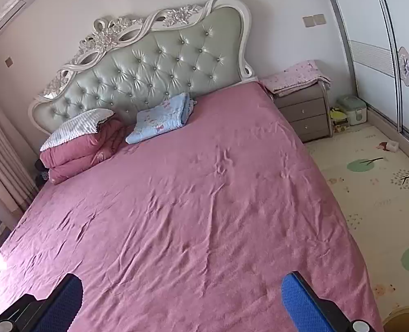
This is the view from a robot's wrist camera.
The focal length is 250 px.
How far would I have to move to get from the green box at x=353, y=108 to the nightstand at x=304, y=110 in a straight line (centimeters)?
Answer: 50.7 cm
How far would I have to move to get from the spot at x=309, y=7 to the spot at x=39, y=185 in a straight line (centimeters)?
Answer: 306.6 cm
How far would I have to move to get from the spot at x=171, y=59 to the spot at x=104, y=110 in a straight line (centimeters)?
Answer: 65.0 cm
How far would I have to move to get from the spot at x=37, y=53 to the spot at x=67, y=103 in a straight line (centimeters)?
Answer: 63.0 cm
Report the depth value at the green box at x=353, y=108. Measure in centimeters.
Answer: 179.1 cm
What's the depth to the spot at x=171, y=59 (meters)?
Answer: 1.821 m
